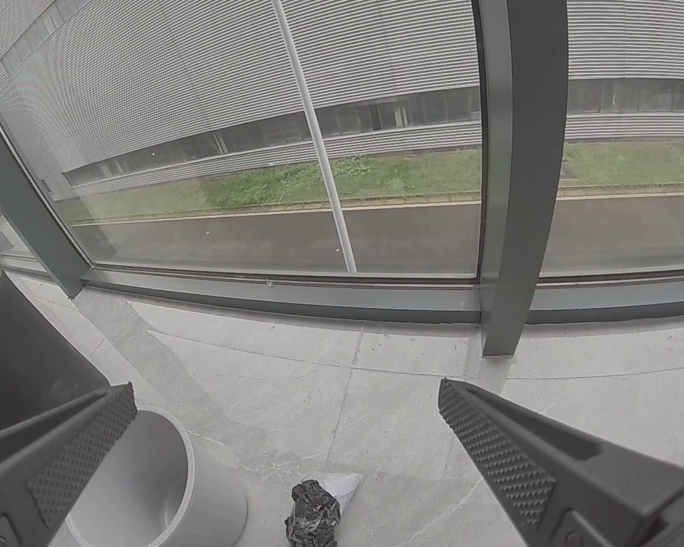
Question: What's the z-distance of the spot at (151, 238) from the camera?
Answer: I'd say 87.0 centimetres.

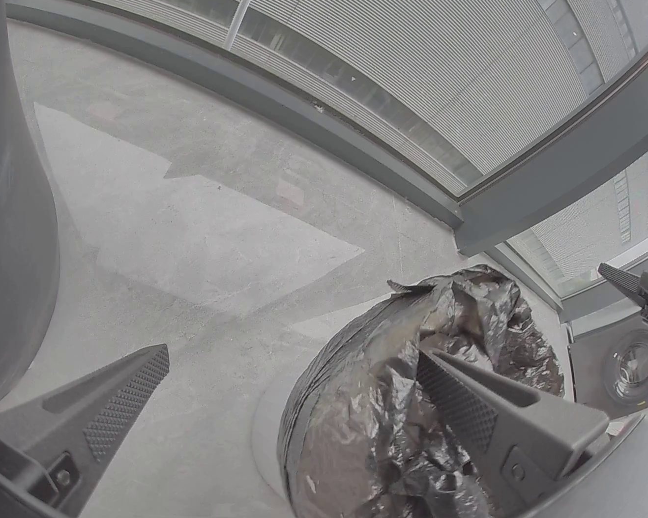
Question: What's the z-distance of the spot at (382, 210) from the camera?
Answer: I'd say 55.2 centimetres.

